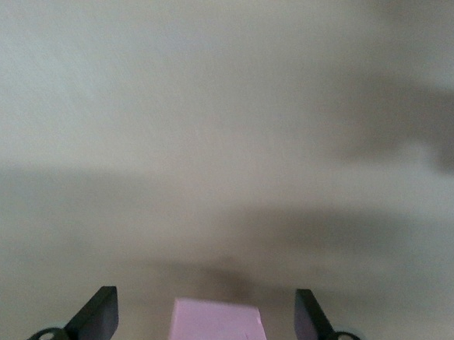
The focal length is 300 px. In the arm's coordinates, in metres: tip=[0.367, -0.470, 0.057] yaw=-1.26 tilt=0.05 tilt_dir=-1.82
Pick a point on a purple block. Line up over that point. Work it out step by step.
Purple block: at (217, 338)
Going straight down, the gripper lands at: (208, 263)
Error right in the picture ≈ 0.006 m
Error up in the picture ≈ -0.019 m
Picture right, in the arm's axes = (cos(yaw), sin(yaw)) = (cos(-1.26), sin(-1.26)) = (0.306, -0.952)
Picture up, in the arm's axes = (-sin(yaw), cos(yaw)) = (0.952, 0.306)
Move = error right × picture right + error up × picture up = 0.006 × (0.306, -0.952) + (-0.019) × (0.952, 0.306) = (-0.016, -0.012) m
Target = tip + move = (0.367, -0.470) + (-0.016, -0.012) = (0.351, -0.482) m
Length of the move = √((-0.016)² + (-0.012)²) = 0.02000 m
Already lined up (within 0.02 m)? 0.02000 ≥ 0.02, so no
